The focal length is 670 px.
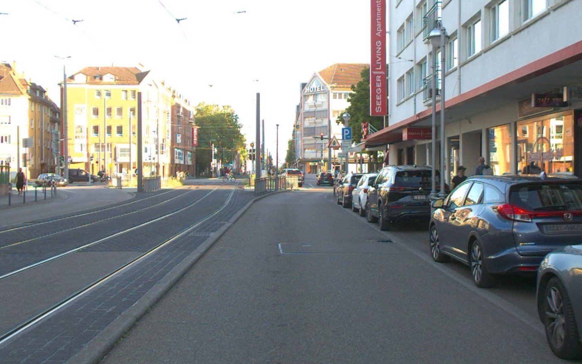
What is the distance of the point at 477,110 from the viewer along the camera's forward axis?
2257 centimetres

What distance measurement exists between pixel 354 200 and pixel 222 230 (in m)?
10.1

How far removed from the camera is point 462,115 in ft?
81.0

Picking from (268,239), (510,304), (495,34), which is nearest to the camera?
(510,304)

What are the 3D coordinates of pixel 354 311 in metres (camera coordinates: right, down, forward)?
(0.71, 1.36, 7.46)

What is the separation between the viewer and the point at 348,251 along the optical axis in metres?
13.2

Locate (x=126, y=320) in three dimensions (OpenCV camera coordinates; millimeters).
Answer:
(-1615, 1295, 6658)

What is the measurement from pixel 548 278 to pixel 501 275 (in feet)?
9.11

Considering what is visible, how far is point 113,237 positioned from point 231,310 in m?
8.50

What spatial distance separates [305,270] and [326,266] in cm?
55

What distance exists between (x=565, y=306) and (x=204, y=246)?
8565 millimetres

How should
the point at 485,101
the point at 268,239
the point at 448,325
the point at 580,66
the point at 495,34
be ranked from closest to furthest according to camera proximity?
1. the point at 448,325
2. the point at 580,66
3. the point at 268,239
4. the point at 485,101
5. the point at 495,34

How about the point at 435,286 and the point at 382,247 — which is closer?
the point at 435,286

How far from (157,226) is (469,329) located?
501 inches

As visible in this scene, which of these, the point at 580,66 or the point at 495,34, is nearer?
the point at 580,66

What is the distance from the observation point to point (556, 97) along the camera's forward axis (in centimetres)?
1541

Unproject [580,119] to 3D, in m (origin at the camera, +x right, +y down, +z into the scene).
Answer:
(7.08, -1.45, 16.41)

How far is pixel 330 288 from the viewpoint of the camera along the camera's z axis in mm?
9008

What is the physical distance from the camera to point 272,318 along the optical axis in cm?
727

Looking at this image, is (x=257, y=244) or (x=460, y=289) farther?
(x=257, y=244)

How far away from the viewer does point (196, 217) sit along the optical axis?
22005 millimetres

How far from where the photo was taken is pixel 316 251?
42.8ft

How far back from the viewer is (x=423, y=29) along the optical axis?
107 ft
